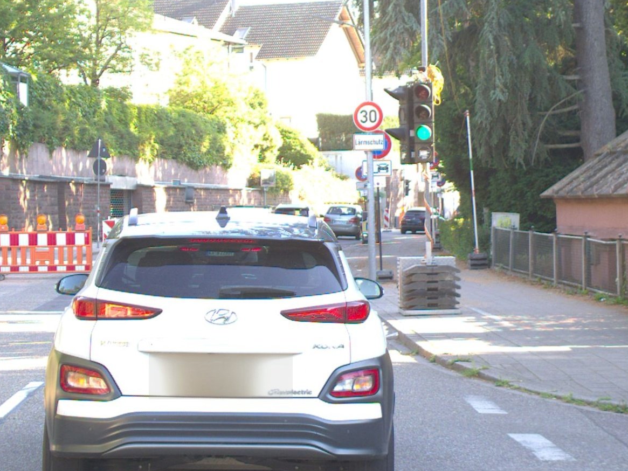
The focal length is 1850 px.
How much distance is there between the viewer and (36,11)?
6230cm

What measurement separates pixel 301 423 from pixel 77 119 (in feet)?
200

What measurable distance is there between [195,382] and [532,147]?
30982 mm

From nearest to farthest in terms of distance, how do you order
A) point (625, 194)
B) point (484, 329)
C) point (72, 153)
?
point (484, 329) < point (625, 194) < point (72, 153)

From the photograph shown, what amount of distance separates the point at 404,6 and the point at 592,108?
8127 millimetres

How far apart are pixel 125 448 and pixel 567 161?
35215 millimetres

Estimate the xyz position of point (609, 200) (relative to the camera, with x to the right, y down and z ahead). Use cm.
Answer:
(549, -64, 3436)

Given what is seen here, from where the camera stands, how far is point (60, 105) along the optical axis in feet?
221

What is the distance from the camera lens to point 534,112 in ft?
129

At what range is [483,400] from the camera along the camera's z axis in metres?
15.8

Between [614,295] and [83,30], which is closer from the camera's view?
[614,295]

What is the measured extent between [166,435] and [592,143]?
33051mm

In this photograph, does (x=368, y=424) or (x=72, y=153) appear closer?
(x=368, y=424)

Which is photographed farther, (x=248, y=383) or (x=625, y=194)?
(x=625, y=194)

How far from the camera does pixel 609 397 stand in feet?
52.6

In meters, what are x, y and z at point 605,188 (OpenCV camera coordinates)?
(5.34, -0.85, 33.94)

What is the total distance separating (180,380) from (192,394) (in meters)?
0.09

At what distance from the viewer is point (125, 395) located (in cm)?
870

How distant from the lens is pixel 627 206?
1290 inches

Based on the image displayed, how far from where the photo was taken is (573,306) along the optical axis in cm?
2618

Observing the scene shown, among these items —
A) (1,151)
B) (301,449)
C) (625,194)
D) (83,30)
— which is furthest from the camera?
(83,30)

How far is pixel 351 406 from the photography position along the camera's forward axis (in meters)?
8.75

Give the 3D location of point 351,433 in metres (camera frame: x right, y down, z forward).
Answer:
(0.18, 0.93, 8.72)
